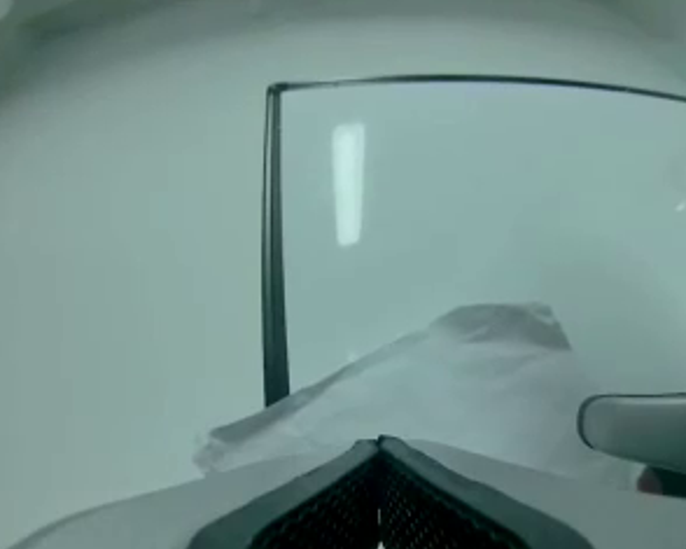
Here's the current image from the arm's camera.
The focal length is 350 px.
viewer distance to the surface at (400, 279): 30.6 centimeters
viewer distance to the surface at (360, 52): 117.0 centimeters
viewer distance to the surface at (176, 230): 79.3 centimeters
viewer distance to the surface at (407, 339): 26.7 centimeters
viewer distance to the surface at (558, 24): 137.5 centimeters
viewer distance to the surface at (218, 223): 79.5 centimeters
